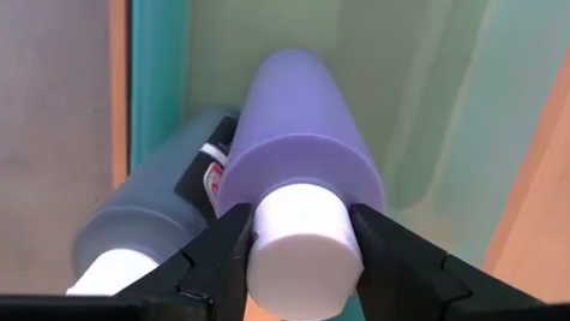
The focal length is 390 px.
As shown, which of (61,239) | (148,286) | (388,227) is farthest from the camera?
(61,239)

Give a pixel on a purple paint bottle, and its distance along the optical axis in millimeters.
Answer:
(294,143), 104 millimeters

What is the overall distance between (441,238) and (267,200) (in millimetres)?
211

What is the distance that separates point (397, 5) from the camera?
22.0 cm

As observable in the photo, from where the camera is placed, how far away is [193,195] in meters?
0.146

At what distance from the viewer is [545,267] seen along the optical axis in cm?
28.0

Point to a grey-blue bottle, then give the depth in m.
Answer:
[145,215], 0.126 m

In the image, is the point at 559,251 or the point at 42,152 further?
the point at 42,152

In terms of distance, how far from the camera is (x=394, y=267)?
3.06 inches

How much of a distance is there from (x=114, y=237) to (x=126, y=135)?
0.142 metres

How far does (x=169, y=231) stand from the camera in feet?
0.419

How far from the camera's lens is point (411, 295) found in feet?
0.235

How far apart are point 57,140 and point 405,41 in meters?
1.213

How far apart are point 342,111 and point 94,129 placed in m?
1.172

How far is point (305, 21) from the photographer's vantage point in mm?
226

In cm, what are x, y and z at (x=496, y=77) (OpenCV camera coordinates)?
(12.4, -4.9, 23.3)

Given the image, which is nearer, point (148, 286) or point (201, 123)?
point (148, 286)

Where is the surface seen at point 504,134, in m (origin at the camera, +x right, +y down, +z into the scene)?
(0.135, -0.016, 0.246)

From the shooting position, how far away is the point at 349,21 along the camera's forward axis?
22.5cm
